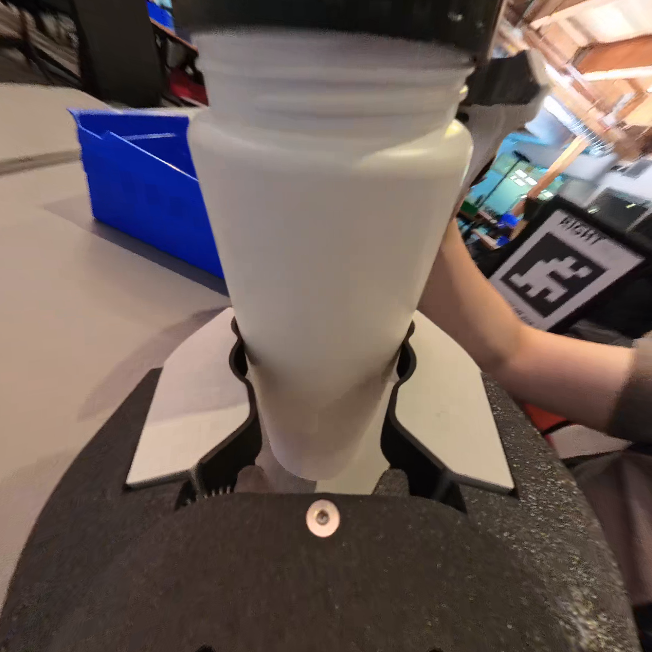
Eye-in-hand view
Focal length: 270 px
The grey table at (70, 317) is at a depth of 218 mm.
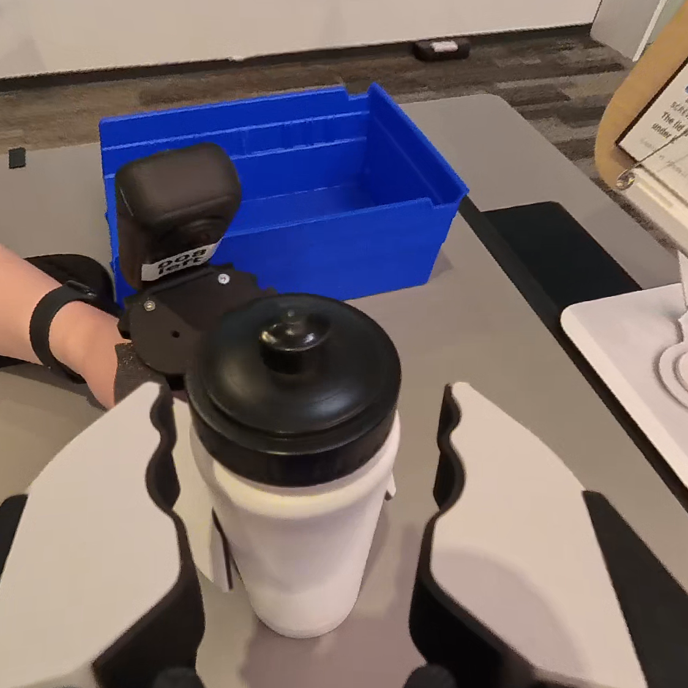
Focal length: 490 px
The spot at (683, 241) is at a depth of 328 mm.
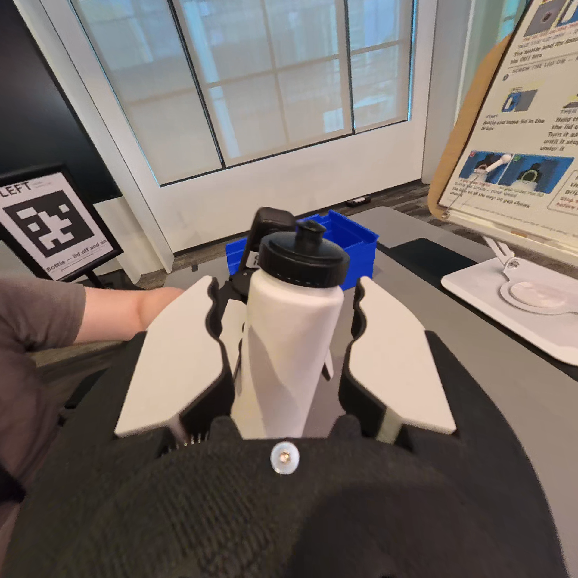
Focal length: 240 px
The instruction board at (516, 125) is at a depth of 304 mm.
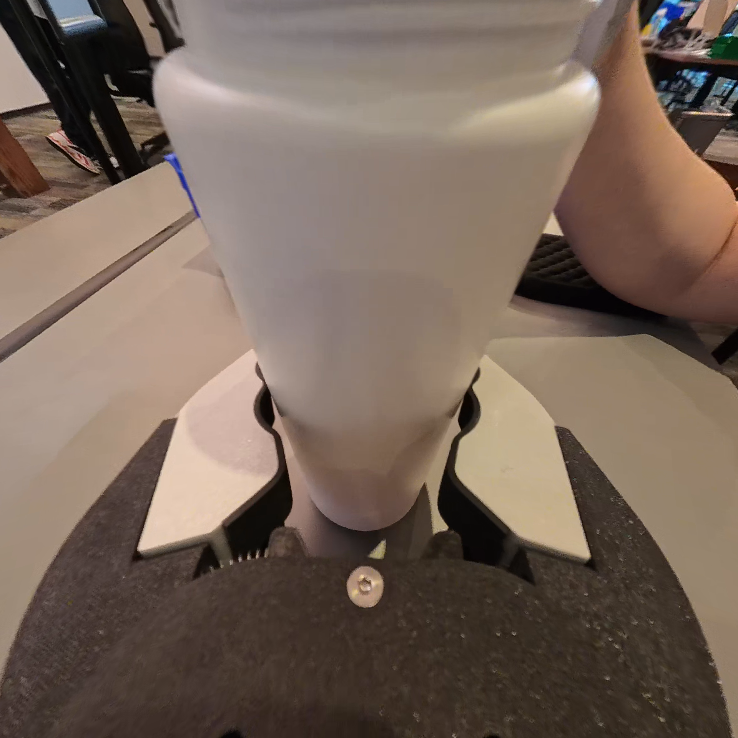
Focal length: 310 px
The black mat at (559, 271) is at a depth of 328 mm.
